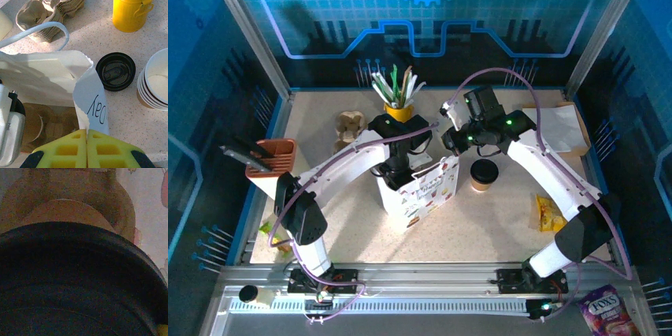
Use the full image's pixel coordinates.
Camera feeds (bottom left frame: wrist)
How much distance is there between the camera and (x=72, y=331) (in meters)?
0.07

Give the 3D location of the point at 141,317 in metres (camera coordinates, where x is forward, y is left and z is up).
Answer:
(0.072, -0.016, -0.019)

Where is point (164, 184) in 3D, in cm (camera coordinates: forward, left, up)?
(16.5, -5.2, 4.4)

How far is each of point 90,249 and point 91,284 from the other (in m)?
0.01

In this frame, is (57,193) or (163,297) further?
(57,193)

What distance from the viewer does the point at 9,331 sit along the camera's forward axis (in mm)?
71

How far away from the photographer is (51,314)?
68mm

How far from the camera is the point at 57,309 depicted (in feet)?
0.22

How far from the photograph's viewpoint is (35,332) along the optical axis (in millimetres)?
72

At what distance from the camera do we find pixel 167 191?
16.3cm

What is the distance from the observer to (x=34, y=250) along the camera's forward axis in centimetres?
7.6

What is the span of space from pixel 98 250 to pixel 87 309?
0.02 metres

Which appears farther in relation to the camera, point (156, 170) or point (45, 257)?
point (156, 170)

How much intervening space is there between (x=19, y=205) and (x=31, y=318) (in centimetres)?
13.3

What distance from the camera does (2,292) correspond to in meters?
0.07

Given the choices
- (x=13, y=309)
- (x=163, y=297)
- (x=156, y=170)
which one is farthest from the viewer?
(x=156, y=170)
